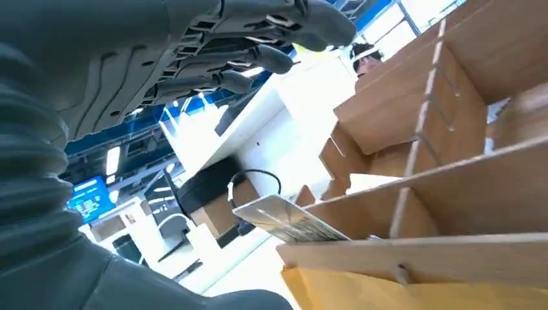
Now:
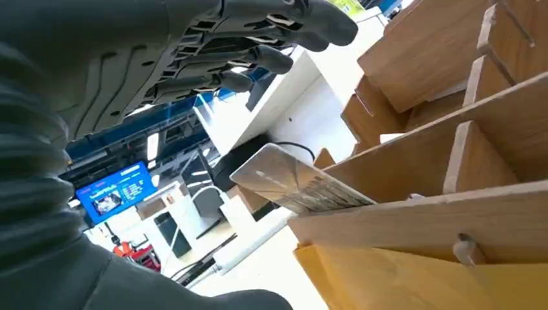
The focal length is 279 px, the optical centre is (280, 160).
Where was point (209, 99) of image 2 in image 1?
[176, 114]
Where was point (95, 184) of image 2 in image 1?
hidden
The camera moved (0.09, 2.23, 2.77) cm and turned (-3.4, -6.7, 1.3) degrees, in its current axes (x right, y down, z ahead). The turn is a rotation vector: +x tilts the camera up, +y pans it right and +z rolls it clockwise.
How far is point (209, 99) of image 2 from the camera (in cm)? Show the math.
In image 1: (176, 114)
Lens distortion: small
With the camera's turn undone = (176, 114) rotated by (3.4, 6.7, -1.3) degrees = (210, 101)
Parallax in y = 101 - 99 = 2 px, too small to triangulate
Depth ≈ 408.5 cm
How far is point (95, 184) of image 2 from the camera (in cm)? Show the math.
In image 1: hidden, so can't triangulate
Depth ≈ 440.2 cm
